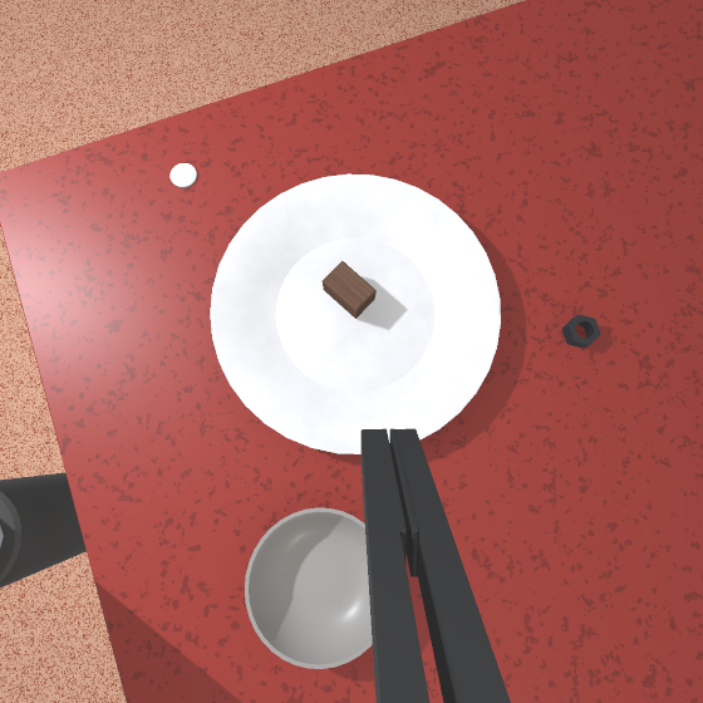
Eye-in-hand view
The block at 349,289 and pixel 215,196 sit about 7 in from each other.
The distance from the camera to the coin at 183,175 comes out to 18 in.
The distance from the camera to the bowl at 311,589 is 15 in.
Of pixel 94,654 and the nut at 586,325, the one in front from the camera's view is the nut at 586,325.
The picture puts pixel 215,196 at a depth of 18 in.
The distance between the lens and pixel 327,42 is 49 in.
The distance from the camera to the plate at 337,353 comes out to 16 in.
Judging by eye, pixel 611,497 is 16 in from the camera.
